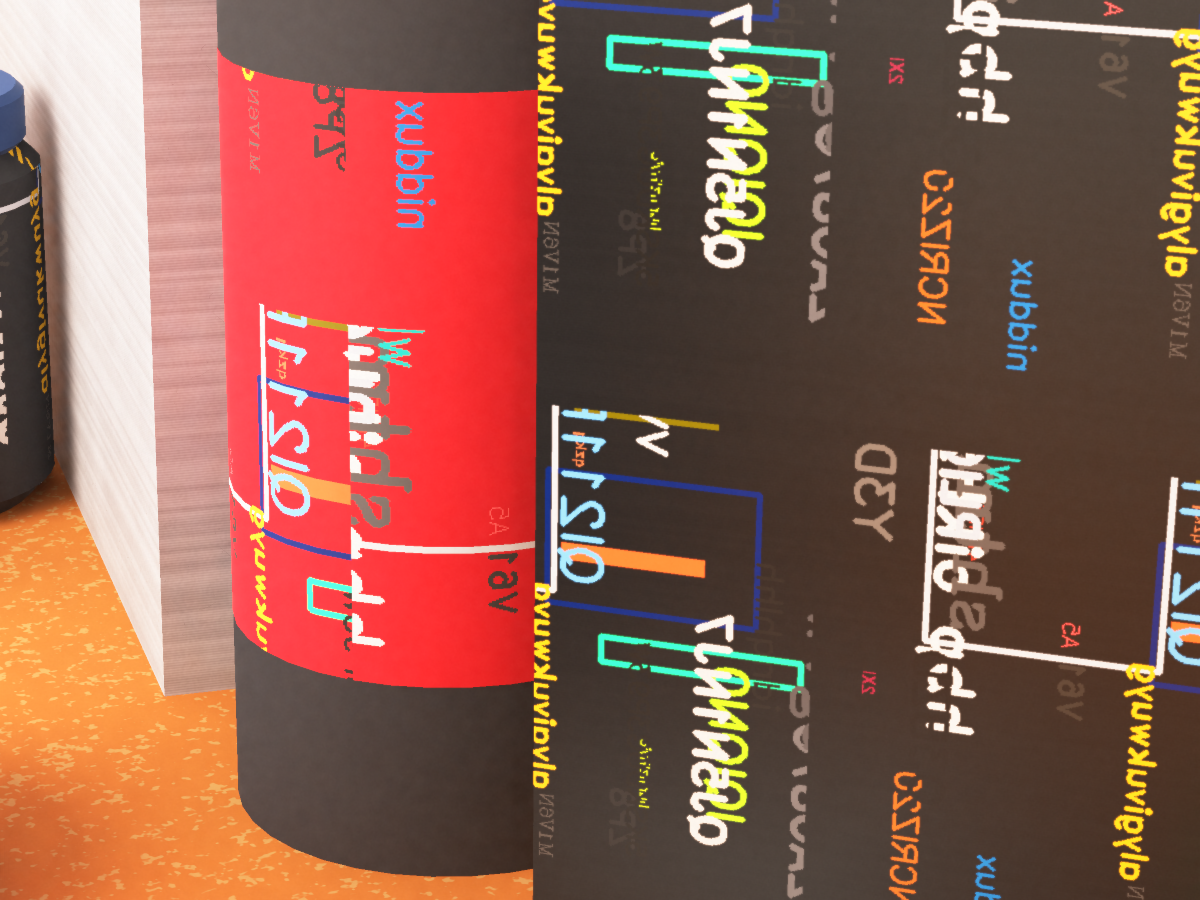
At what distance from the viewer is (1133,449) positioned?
418 millimetres

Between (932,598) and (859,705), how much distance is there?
0.068 feet

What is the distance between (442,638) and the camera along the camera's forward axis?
57.3cm

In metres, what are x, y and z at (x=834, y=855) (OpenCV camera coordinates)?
(0.035, 0.061, 0.452)

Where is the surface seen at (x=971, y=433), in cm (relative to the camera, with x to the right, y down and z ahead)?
(5.2, -0.2, 42.5)

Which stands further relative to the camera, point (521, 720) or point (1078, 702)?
point (521, 720)

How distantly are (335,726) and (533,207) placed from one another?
0.11 meters

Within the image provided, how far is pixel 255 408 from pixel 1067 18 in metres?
0.22

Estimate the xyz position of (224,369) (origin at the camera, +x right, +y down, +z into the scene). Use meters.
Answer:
(-0.081, -0.017, 0.651)

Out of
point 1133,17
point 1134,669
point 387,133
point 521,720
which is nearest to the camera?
point 1133,17

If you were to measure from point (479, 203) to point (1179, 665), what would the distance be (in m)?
0.18

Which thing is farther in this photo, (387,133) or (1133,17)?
(387,133)

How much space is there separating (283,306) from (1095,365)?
0.641ft

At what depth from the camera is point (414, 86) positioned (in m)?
0.54

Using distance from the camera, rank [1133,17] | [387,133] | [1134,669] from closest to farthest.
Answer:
[1133,17], [1134,669], [387,133]

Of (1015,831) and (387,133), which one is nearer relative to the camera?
(1015,831)

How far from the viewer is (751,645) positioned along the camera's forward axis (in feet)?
1.46

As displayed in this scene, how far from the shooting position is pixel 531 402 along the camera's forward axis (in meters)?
0.56

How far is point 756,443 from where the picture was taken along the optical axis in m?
0.43

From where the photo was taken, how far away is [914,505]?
431mm

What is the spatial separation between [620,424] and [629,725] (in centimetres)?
4.8

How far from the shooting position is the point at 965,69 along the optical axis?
0.41 metres

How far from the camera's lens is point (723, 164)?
424mm
